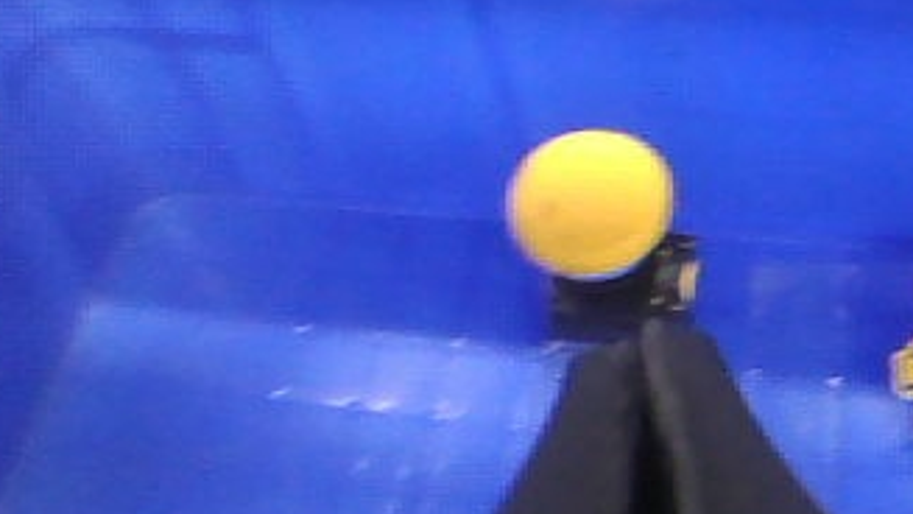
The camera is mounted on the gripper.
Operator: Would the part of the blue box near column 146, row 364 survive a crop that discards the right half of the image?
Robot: yes
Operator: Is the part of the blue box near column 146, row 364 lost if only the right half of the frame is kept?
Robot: yes
